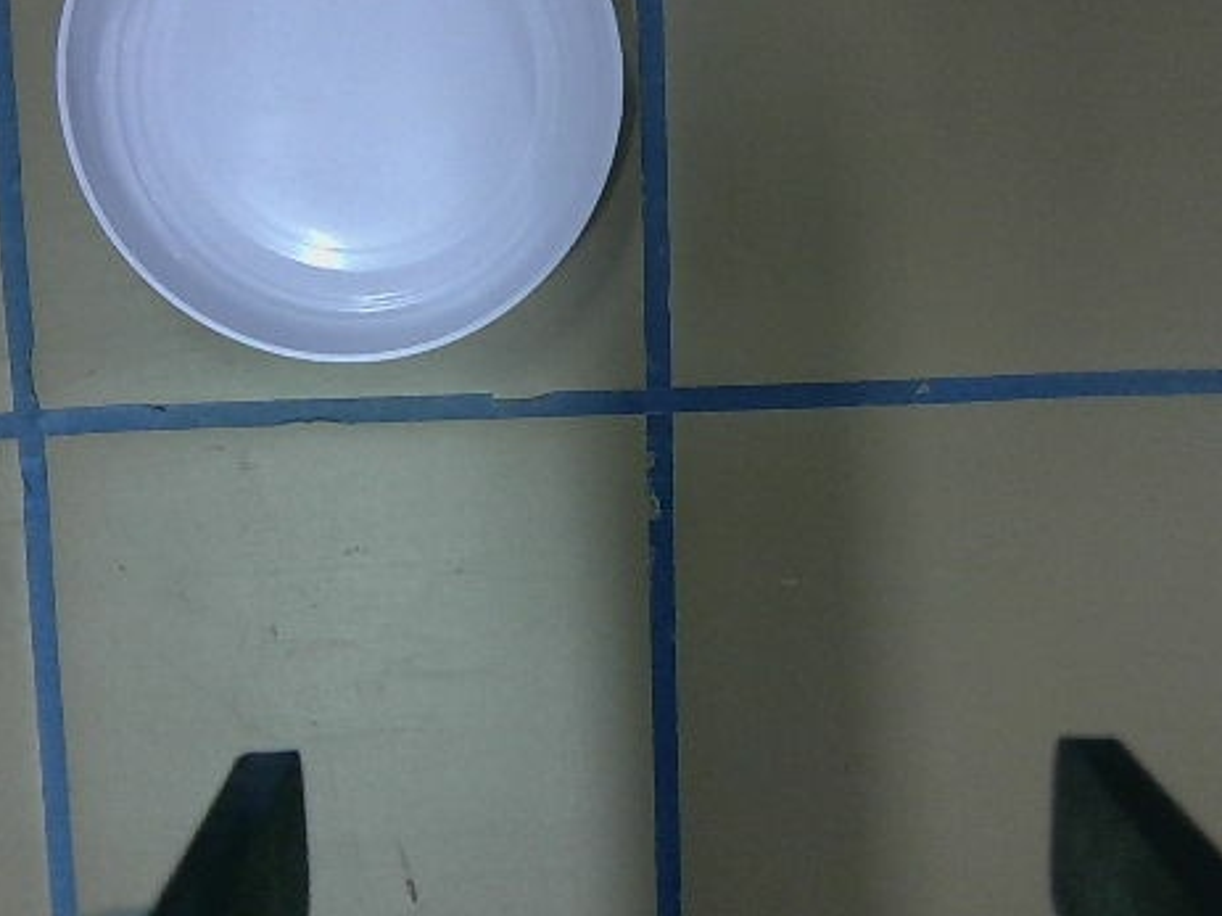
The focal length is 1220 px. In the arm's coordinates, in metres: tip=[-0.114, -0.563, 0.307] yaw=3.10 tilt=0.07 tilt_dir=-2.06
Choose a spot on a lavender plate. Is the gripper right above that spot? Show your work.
Lavender plate: at (339, 69)
Where the gripper would land: (592, 438)
Error right in the image: about -0.092 m
Error up in the image: about 0.140 m
Image right, in the arm's axes = (cos(yaw), sin(yaw)) = (cos(3.10), sin(3.10)) = (-0.999, 0.042)
Image up, in the arm's axes = (-sin(yaw), cos(yaw)) = (-0.042, -0.999)
Move = error right * image right + error up * image up = -0.092 * (-0.999, 0.042) + 0.140 * (-0.042, -0.999) = (0.086, -0.144) m
Target = tip + move = (-0.114, -0.563) + (0.086, -0.144) = (-0.028, -0.707) m
Length of the move = sqrt(0.086^2 + (-0.144)^2) = 0.168 m
Lined up (within 0.02 m)? 0.168 >= 0.02, so no
